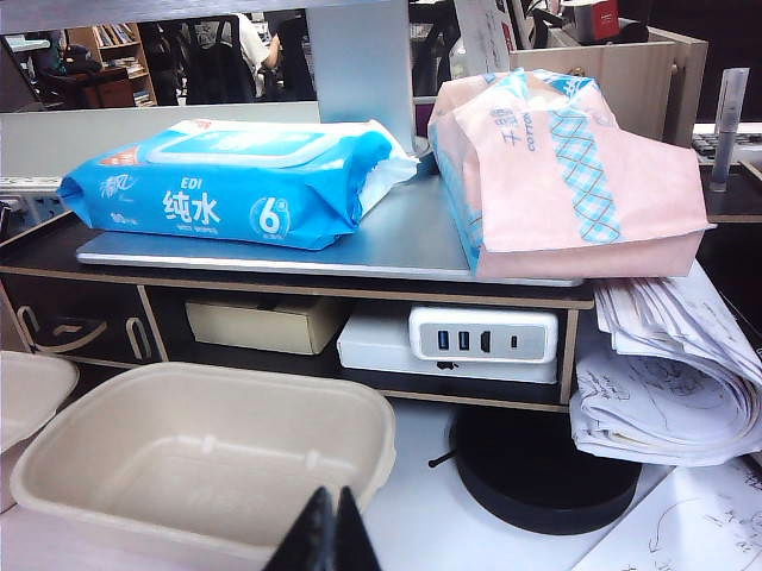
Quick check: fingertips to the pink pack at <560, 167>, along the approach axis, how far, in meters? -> Roughly 0.182 meters ahead of the tips.
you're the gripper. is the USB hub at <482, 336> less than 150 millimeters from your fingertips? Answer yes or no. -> No.
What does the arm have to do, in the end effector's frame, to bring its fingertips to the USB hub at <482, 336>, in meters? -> Move 0.056 meters to the right, 0.093 meters down and 0.170 meters forward.
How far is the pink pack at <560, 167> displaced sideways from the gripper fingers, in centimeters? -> From here, 8.5 centimeters to the right.
